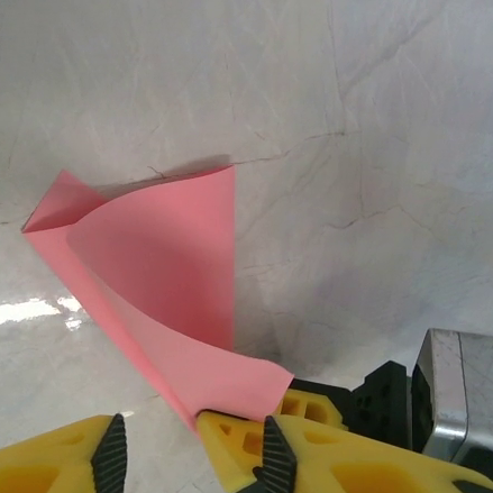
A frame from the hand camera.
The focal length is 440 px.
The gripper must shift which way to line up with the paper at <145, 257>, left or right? left
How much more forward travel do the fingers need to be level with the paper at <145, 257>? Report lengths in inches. 3
